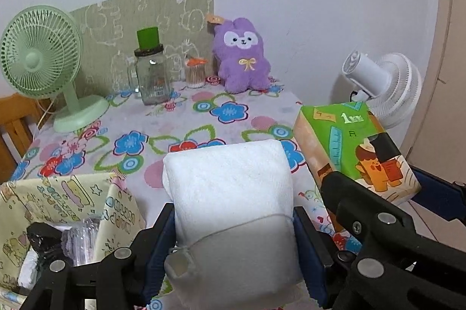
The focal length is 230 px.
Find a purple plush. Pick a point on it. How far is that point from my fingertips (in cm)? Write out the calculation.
Where the fingertips would meet: at (231, 209), depth: about 13.1 cm
Purple plush: at (241, 56), depth: about 54.8 cm
Ahead = object depth - fingertip depth = 54.8 - 13.1 = 41.7 cm
Right of the fingertips: about 2.4 cm
Down from the fingertips: about -26.3 cm
Total distance = sqrt(ahead^2 + right^2 + down^2) = sqrt(41.7^2 + 2.4^2 + (-26.3)^2) = 49.4 cm
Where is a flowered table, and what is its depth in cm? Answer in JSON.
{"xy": [192, 119], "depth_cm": 48.6}
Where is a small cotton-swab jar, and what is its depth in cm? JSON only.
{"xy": [196, 71], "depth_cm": 58.7}
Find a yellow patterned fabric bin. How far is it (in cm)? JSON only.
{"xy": [52, 217], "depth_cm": 23.9}
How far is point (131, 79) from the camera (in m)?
0.630
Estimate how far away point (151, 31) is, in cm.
45.8
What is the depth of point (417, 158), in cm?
99.6
